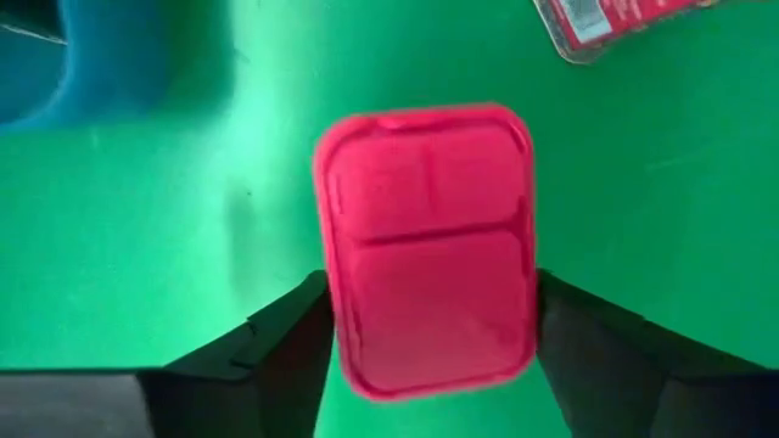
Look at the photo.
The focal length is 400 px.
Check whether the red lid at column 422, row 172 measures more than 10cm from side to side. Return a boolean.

false

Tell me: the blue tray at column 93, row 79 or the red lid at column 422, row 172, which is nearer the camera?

red lid

